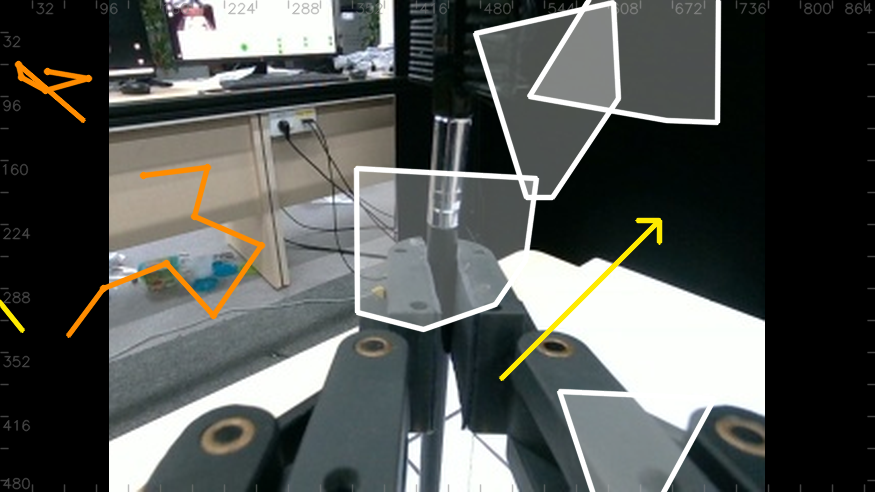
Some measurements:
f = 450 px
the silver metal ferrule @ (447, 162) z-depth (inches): 3.6
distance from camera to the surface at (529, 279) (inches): 21.4
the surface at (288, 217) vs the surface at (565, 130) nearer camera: surface at (565, 130)
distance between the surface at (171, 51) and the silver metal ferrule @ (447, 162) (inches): 67.0
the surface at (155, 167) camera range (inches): 46.6
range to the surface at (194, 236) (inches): 76.6
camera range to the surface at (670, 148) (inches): 35.4
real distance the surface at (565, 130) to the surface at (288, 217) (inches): 60.5
